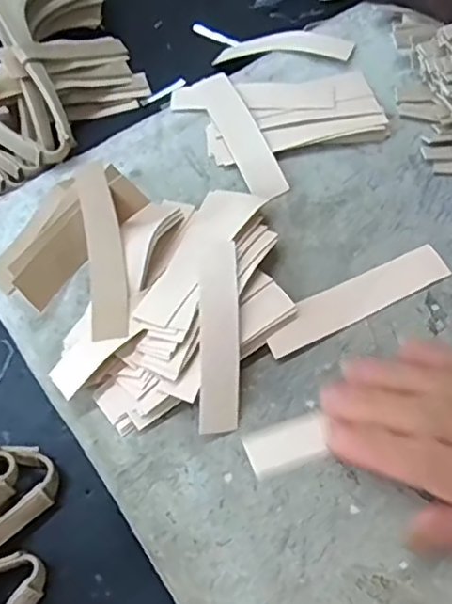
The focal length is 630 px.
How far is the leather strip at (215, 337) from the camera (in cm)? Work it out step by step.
Edge pixels: (220, 240), (218, 433)
True size: about 8.4 cm
Size in the image = sqrt((220 - 218)^2 + (433 - 240)^2) = 193 px
Distance from the camera = focal length * true size / size in the image = 630 * 8.4 / 193 = 27.4 cm
